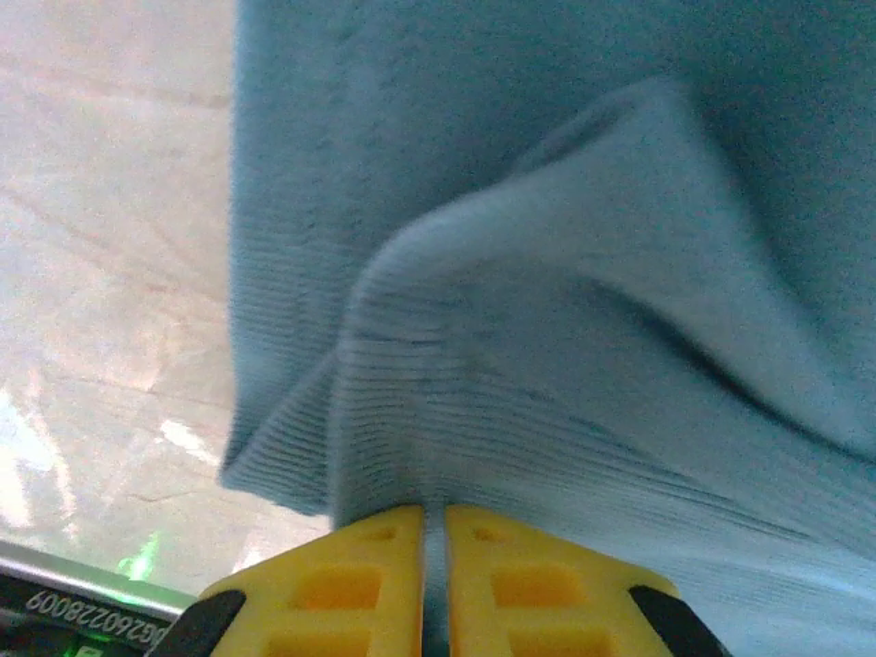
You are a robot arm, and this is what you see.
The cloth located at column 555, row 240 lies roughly 5.6 centimetres from the fingertips.
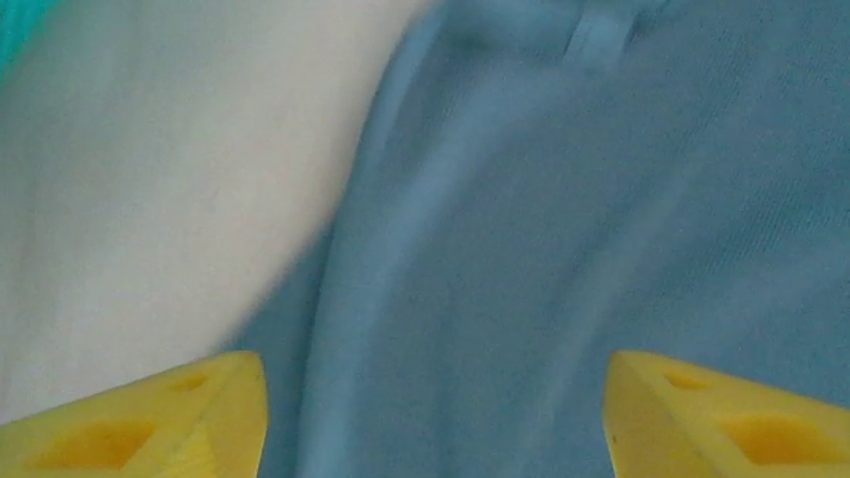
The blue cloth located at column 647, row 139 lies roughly 14.9 centimetres from the fingertips.
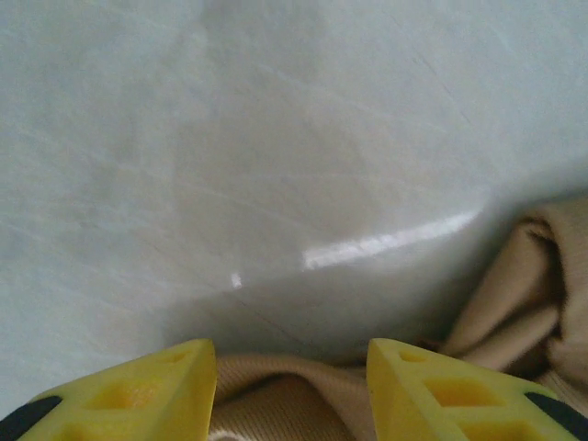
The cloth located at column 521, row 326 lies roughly 7.5 centimetres from the fingertips.
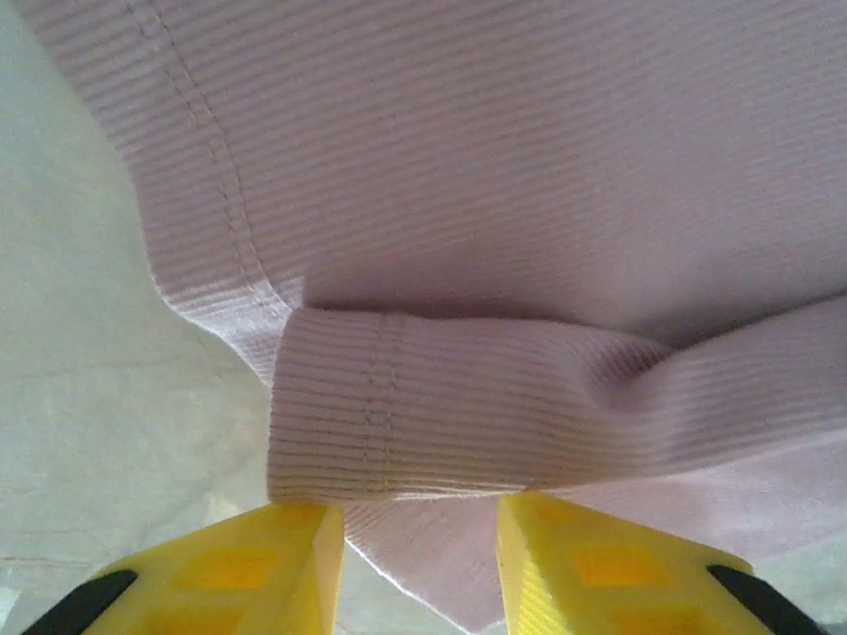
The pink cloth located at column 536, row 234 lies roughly 5.3 centimetres from the fingertips.
